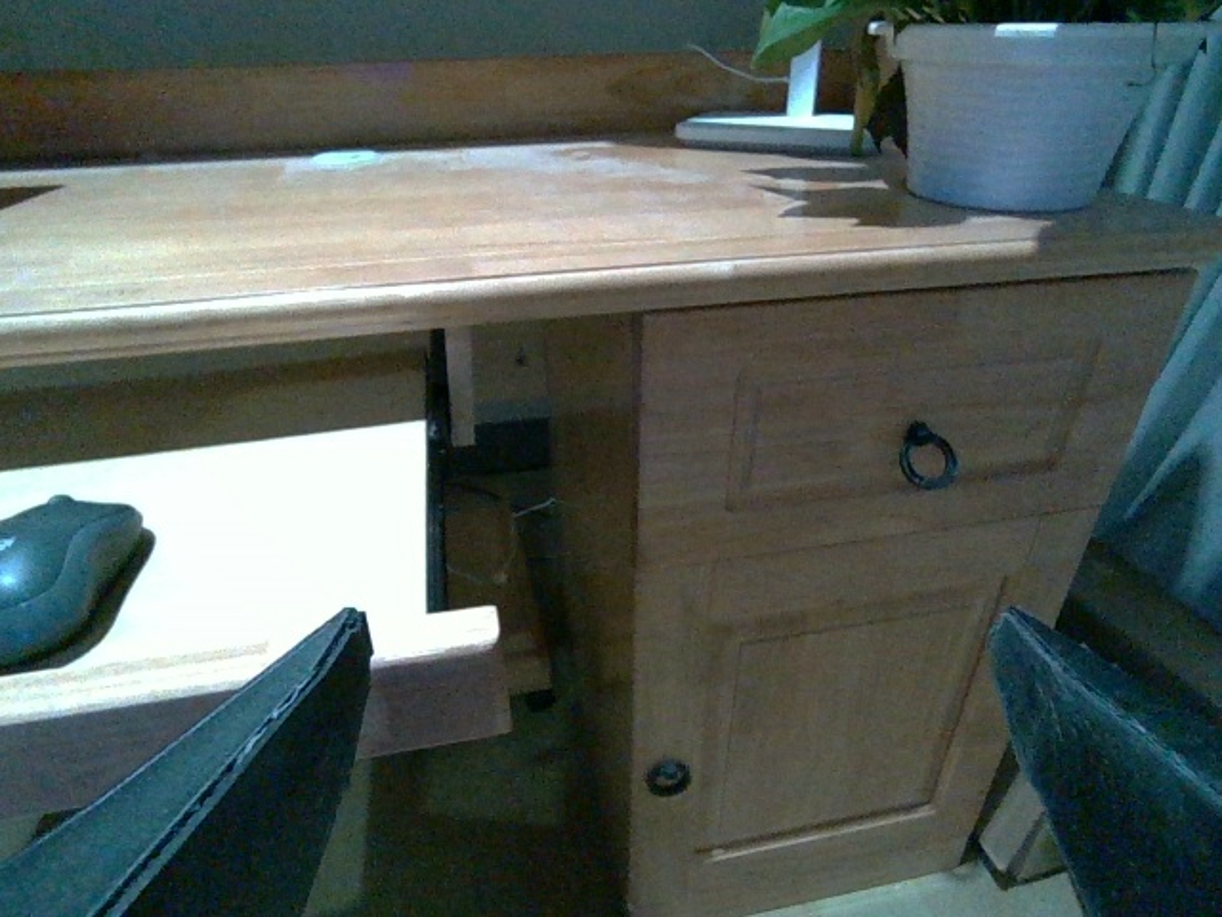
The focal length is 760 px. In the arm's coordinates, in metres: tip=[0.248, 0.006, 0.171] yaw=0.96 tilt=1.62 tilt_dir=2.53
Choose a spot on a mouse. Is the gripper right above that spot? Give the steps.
Mouse: pixel (58, 562)
Going straight down, the gripper lands at: (668, 894)
Offset right in the picture ≈ -0.203 m
Offset up in the picture ≈ 0.139 m
Picture right, in the arm's axes = (cos(yaw), sin(yaw)) = (cos(0.96), sin(0.96)) = (0.574, 0.819)
Picture up, in the arm's axes = (-sin(yaw), cos(yaw)) = (-0.819, 0.574)
Move = offset right × picture right + offset up × picture up = -0.203 × (0.574, 0.819) + 0.139 × (-0.819, 0.574) = (-0.230, -0.086) m
New position = tip + move = (0.248, 0.006) + (-0.230, -0.086) = (0.018, -0.080) m
Distance to move = √((-0.230)² + (-0.086)²) = 0.246 m
Lined up (within 0.02 m)? 0.246 ≥ 0.02, so no
